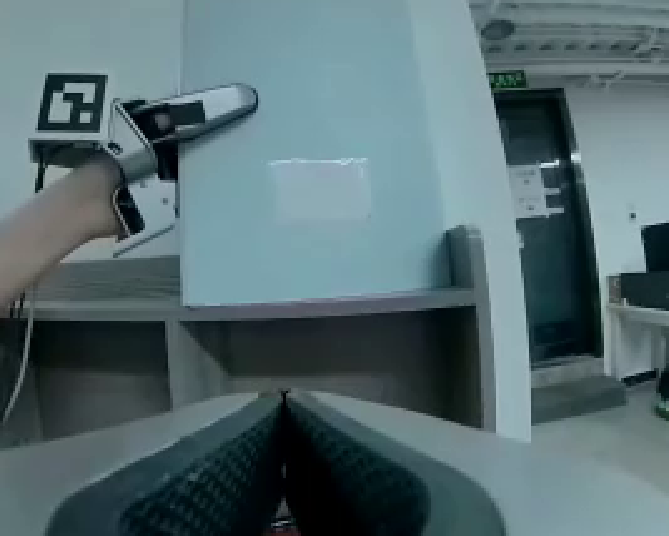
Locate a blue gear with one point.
I can't spot any blue gear.
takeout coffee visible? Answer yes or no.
no
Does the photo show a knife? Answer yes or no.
no
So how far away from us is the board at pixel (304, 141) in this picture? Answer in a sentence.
In this image, the depth of the board at pixel (304, 141) is roughly 0.32 metres.
